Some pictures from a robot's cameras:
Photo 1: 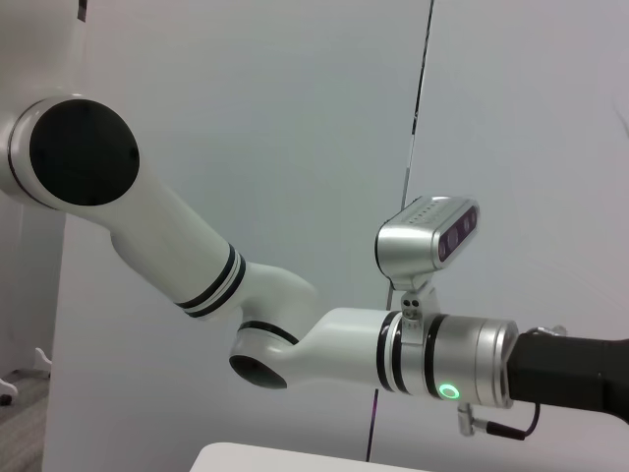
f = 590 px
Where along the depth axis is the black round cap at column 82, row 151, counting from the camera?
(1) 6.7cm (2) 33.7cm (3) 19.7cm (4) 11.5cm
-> 2
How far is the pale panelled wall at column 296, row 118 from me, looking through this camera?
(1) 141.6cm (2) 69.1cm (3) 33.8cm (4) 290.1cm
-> 2
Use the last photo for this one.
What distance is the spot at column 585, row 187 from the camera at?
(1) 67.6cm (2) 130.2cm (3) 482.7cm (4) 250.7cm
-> 1
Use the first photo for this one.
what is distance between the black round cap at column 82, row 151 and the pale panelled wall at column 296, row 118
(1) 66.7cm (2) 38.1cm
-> 2
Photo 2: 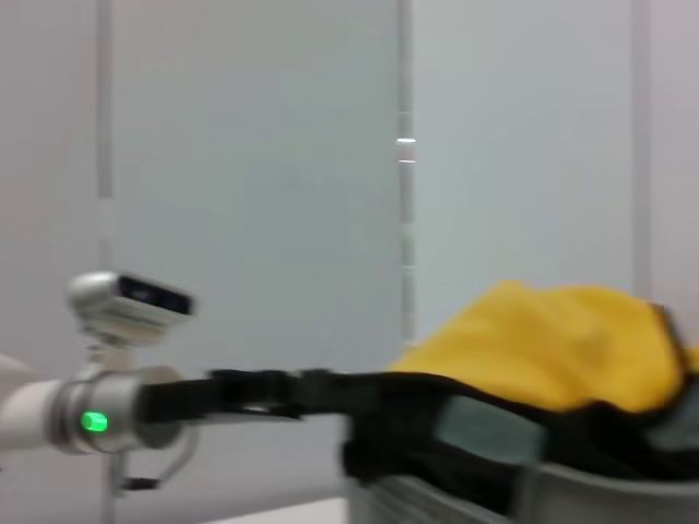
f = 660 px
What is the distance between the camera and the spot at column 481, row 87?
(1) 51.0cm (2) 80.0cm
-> 2
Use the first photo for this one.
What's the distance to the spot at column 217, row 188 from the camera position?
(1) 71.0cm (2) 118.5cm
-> 1
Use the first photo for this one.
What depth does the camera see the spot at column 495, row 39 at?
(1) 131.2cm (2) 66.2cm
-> 2
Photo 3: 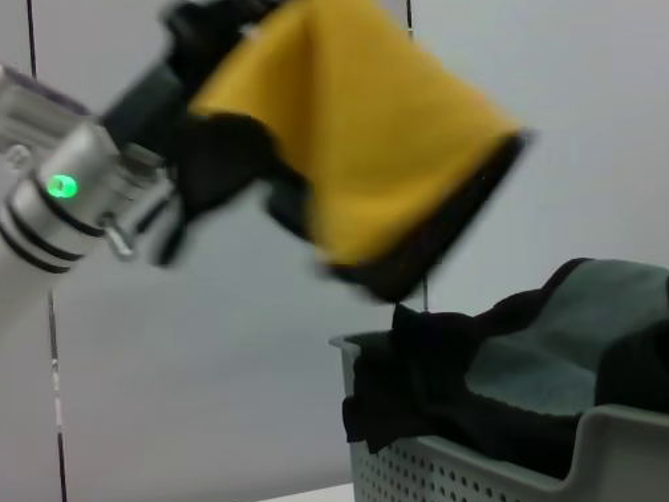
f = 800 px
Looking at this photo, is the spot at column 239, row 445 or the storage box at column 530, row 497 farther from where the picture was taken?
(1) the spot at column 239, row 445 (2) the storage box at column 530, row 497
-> 1
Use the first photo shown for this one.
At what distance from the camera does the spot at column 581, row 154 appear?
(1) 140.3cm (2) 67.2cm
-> 2
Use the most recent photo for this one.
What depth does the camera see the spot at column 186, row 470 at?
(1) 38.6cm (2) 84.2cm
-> 2
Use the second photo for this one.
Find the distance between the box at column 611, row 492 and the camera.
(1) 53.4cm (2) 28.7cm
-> 2
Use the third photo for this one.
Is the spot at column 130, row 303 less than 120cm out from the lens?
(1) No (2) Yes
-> 2
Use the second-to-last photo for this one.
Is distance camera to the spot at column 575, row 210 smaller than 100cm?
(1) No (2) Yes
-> 2
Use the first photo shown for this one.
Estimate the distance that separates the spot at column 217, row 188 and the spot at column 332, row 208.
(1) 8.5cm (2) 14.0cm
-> 2
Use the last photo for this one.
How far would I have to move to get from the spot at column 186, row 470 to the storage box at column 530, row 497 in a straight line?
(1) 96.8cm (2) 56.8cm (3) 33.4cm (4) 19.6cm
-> 2
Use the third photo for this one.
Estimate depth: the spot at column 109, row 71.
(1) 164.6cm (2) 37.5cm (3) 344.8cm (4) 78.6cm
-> 4
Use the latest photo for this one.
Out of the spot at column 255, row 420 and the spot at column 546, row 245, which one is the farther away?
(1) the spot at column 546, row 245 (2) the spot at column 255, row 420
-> 2
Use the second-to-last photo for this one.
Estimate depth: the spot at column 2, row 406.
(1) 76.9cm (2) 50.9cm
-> 2
